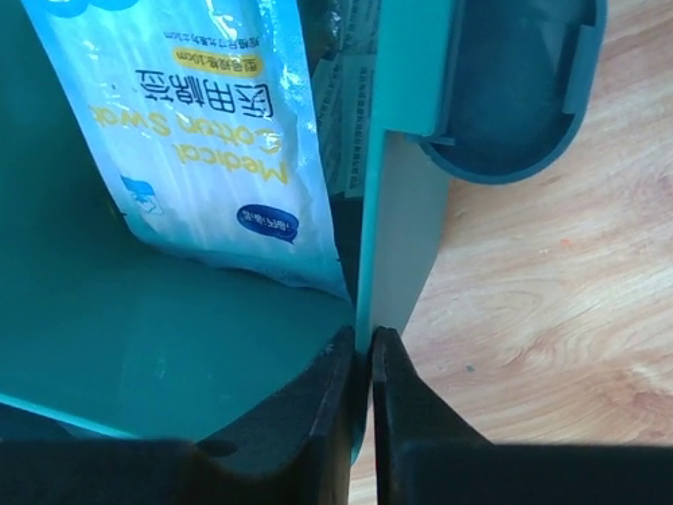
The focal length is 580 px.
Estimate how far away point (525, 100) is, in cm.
11.6
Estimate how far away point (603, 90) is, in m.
0.21
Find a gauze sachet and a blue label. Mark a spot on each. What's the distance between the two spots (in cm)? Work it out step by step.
Gauze sachet: at (162, 16), depth ≈ 15.1 cm
Blue label: at (269, 221), depth ≈ 19.5 cm
Difference in the image plane ≈ 5.4 cm
Depth difference = 19.5 - 15.1 = 4.4 cm
Total distance = √(difference in the image plane² + depth difference²) = √(5.4² + 4.4²) = 7.0 cm
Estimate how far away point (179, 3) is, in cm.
14.7
